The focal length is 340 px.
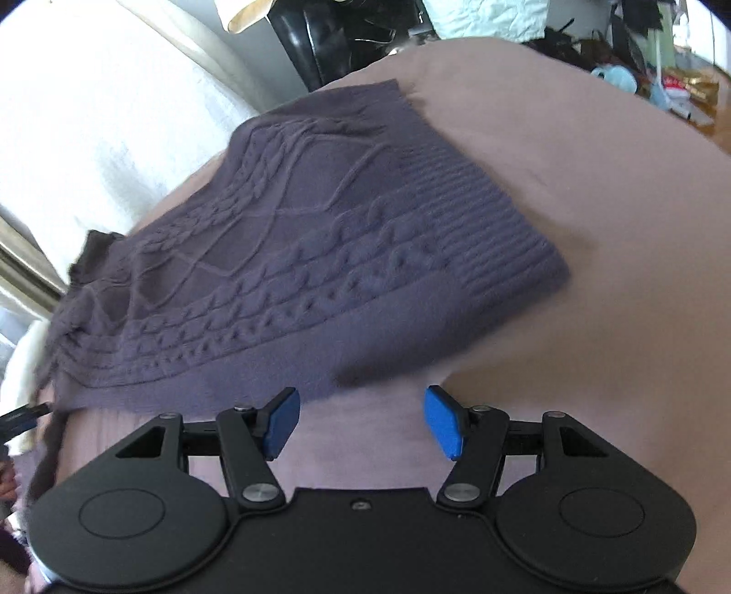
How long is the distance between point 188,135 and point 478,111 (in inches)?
27.79

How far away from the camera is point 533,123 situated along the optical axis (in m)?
0.24

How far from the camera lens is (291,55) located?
2.162 ft

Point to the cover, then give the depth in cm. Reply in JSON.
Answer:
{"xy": [570, 192], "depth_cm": 19.3}

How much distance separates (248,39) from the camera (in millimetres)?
670

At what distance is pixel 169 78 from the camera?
1.879ft

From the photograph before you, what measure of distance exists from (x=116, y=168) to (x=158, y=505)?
3.108ft

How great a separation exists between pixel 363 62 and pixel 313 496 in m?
0.97

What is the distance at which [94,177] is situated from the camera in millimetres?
645

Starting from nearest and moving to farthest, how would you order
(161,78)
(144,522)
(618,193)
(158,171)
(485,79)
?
(144,522) → (618,193) → (485,79) → (161,78) → (158,171)

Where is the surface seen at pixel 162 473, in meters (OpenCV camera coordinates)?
(-0.041, 0.033, 0.056)

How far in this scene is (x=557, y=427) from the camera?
0.08 meters

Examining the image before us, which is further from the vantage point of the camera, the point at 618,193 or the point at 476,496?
the point at 618,193

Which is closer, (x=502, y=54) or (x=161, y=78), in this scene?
(x=502, y=54)

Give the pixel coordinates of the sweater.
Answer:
(297, 238)

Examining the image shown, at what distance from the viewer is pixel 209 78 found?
0.61m

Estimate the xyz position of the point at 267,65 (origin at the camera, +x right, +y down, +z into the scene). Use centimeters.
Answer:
(-25.5, -69.5, 74.3)

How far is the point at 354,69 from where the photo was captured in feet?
2.36

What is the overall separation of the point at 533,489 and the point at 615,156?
0.27 m
